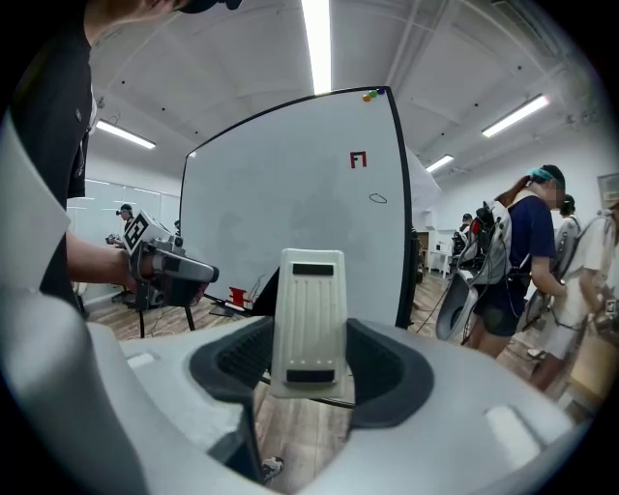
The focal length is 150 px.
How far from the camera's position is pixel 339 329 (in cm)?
9.3

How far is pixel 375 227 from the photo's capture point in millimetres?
428

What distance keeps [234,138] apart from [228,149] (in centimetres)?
6.2

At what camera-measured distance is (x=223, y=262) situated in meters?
0.647

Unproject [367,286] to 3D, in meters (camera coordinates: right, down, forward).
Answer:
(0.182, 0.135, 0.444)

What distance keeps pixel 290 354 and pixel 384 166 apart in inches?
20.50

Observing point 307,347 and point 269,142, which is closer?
point 307,347

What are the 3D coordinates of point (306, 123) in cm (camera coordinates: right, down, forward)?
(-1.7, -47.7, 47.7)

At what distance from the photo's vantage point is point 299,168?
49.5cm

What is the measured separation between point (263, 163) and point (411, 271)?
0.669m

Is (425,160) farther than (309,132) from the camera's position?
Yes

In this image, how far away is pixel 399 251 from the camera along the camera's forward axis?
0.409 metres

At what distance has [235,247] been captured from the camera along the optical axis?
61.4 cm

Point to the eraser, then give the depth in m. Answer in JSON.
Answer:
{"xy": [308, 320], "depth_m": 0.095}

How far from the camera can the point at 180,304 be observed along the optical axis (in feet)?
0.600

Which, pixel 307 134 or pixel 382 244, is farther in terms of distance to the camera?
pixel 307 134

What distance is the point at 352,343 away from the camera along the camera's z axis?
0.083 m

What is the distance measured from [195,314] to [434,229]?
22.004ft
